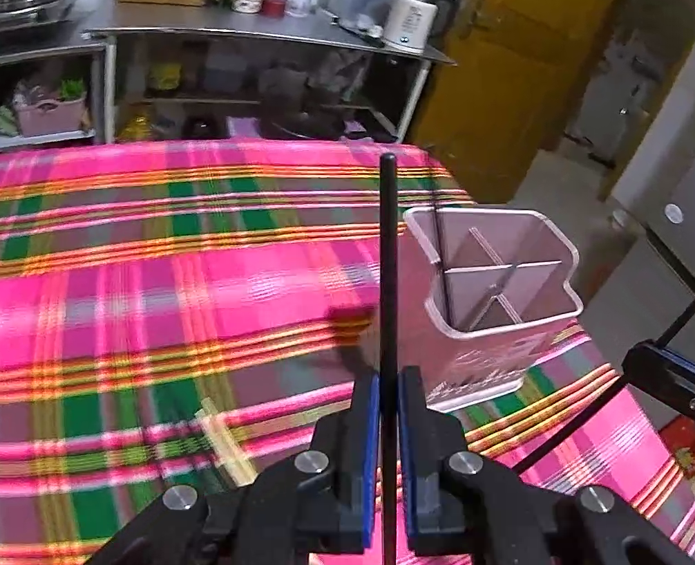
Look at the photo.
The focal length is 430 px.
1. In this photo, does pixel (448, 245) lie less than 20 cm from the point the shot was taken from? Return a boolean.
false
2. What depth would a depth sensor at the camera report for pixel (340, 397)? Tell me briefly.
I'd estimate 33.7 cm.
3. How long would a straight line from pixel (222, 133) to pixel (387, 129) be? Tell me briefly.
Straight line: 63.6 cm.
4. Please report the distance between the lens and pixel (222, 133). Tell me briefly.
The camera is 146.4 cm from pixel (222, 133).
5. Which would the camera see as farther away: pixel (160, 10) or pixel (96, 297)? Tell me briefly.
It would be pixel (160, 10).
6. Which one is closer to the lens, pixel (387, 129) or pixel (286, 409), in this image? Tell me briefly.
Pixel (286, 409).
